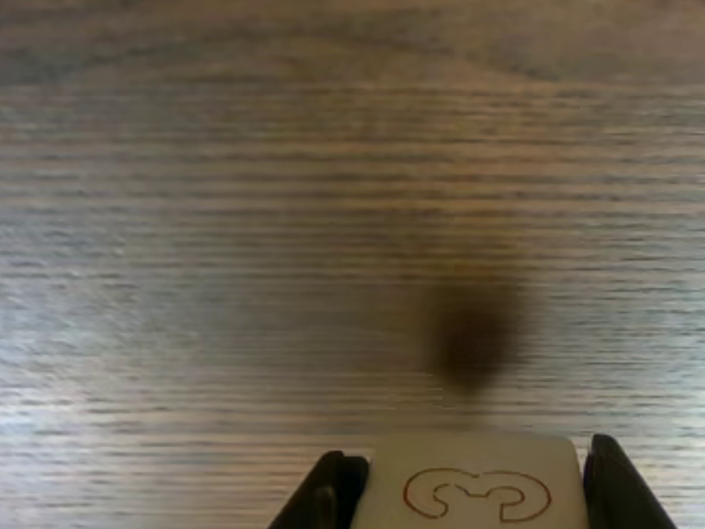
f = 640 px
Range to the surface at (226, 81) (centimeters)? 9.5 cm.
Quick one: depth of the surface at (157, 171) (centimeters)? 10.3 cm.
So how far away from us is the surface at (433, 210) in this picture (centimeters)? 9.8 cm.
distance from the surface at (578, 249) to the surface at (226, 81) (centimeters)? 5.9 cm.
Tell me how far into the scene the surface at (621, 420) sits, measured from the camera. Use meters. 0.108 m.
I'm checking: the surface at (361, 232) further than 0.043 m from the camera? Yes.
